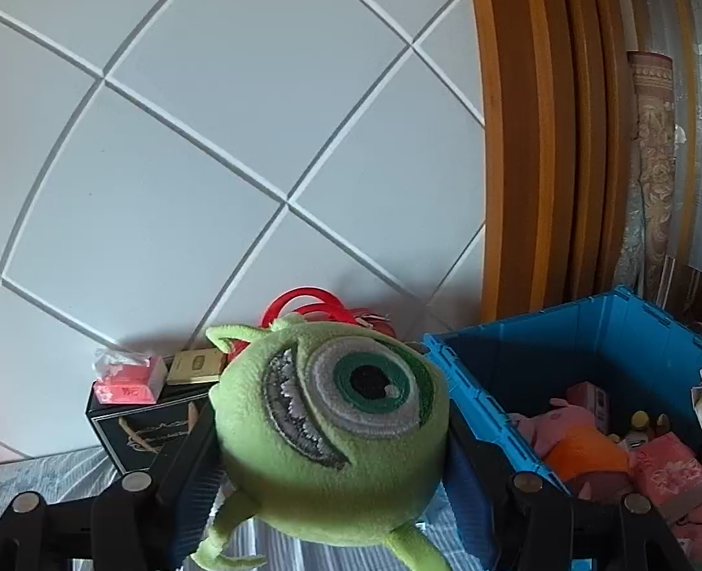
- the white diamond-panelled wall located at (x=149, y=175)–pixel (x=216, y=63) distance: 23.4 cm.
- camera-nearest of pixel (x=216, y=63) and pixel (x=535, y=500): Pixel (x=535, y=500).
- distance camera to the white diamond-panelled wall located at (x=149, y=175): 62.1 cm.
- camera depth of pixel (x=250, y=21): 58.8 cm.
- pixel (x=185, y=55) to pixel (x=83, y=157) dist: 25.4 cm.
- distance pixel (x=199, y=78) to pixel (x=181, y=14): 13.4 cm.
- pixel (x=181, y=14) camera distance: 53.6 cm.
